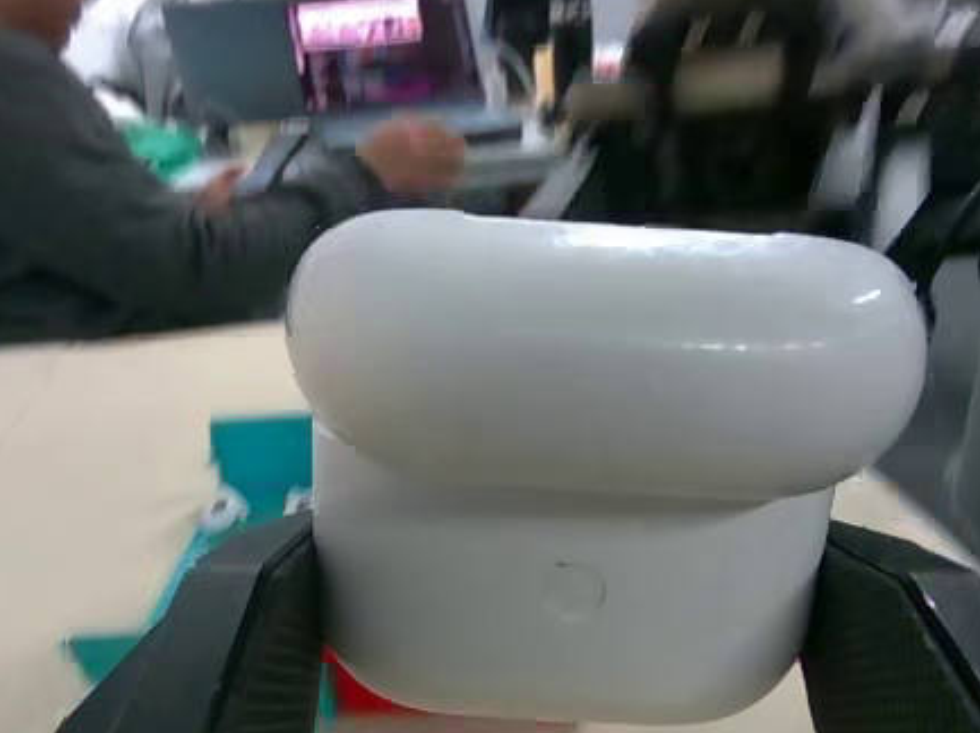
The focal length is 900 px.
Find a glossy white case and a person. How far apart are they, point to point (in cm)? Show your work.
Glossy white case: at (603, 473), depth ≈ 7.6 cm
Person: at (3, 154), depth ≈ 83.0 cm
Gap in the image plane ≈ 56.2 cm
Depth gap = 83.0 − 7.6 = 75.4 cm
Total distance = √(gap in the image plane² + depth gap²) = √(56.2² + 75.4²) = 94.0 cm
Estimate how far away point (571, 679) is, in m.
0.088
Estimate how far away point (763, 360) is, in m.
0.071
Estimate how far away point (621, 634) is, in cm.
8.6
